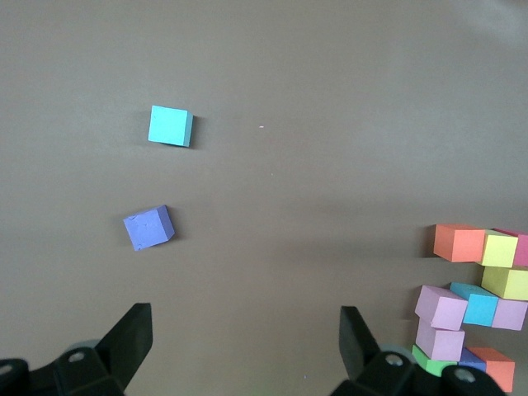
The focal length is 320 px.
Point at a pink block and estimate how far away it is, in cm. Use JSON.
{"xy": [440, 308], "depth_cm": 61.0}
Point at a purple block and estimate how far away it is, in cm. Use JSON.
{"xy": [149, 227], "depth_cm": 55.5}
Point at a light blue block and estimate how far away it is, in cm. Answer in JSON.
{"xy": [171, 124], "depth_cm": 53.0}
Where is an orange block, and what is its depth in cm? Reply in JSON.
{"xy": [459, 242], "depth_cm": 59.4}
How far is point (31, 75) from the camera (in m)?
0.564
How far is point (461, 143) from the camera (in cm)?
63.1
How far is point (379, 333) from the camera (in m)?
0.673
